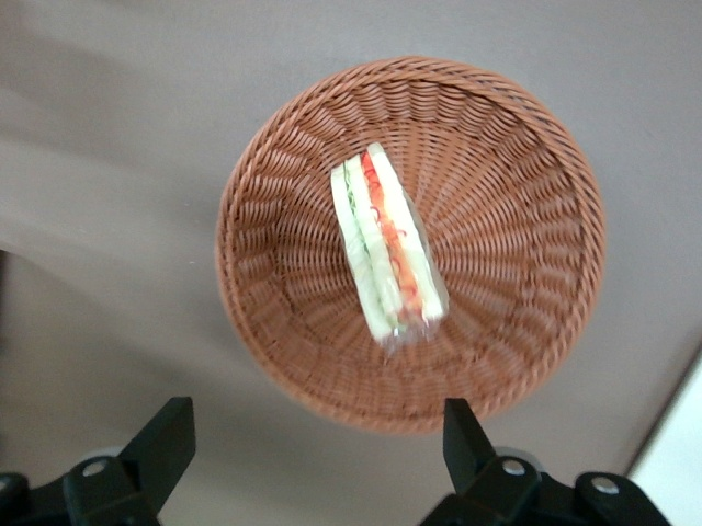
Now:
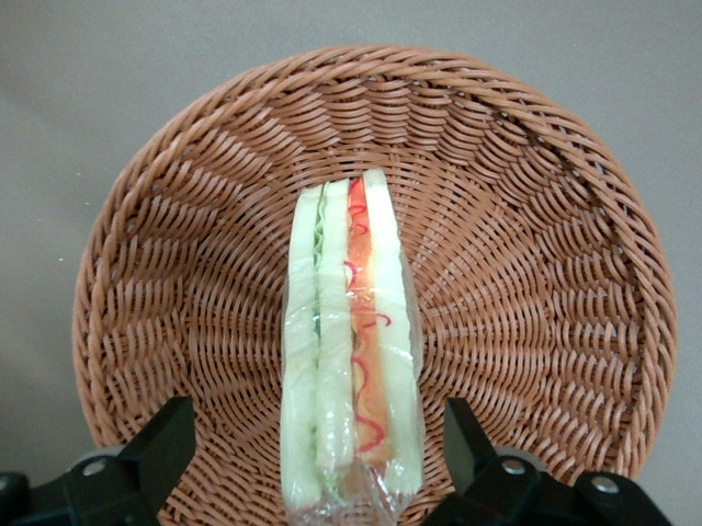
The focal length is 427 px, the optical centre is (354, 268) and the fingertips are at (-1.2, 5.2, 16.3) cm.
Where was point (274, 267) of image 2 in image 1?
[328, 226]
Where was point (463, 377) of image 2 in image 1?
[472, 262]
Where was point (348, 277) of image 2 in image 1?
[375, 215]
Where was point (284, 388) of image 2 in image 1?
[357, 285]
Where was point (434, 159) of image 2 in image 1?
[411, 121]
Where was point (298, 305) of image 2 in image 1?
[351, 239]
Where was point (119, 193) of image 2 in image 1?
[226, 206]
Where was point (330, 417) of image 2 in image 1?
[385, 289]
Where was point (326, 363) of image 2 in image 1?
[375, 263]
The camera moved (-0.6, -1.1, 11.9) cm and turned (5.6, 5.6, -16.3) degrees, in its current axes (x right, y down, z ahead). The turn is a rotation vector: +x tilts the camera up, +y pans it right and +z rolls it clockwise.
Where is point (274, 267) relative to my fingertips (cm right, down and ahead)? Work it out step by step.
In image 1: (328, 226)
Lens distortion: small, but the parallax is too slight for a reliable depth
Depth ≈ 24.9 cm
Right of the camera = (x - centre x) · depth / focal length = (274 - 354) · 24.9 / 427 = -4.7 cm
Down from the camera = (y - centre y) · depth / focal length = (267 - 268) · 24.9 / 427 = -0.1 cm
From the fingertips = (right, down, depth) - fingertips = (-4.7, -0.1, 24.9) - (-1.2, 5.2, 16.3) = (-3.5, -5.3, 8.6) cm
Would closing now pinch that exact spot? no
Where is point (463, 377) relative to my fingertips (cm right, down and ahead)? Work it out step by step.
In image 1: (472, 262)
Lens distortion: small
With the camera's turn undone = (472, 262) rotated by (-5.6, -5.6, 16.3) degrees = (420, 330)
Shift in y = 330 - 377 = -47 px
Pixels from centre = 330 - 268 = 62 px
Depth = (focal length · move down - pixels from centre · move ahead) / shift = (427 · (-1.1) - 62 · 11.9) / (-47) = (-469.7 - 737.8) / (-47) = -1207.5 / (-47) = 25.7 cm
Right of the camera = (x - centre x) · depth / focal length = (463 - 354) · 25.7 / 427 = 6.6 cm
Down from the camera = (y - centre y) · depth / focal length = (377 - 268) · 25.7 / 427 = 6.6 cm
From the fingertips = (right, down, depth) - fingertips = (6.6, 6.6, 25.7) - (-1.2, 5.2, 16.3) = (7.8, 1.4, 9.4) cm
Would closing now pinch that exact spot? no
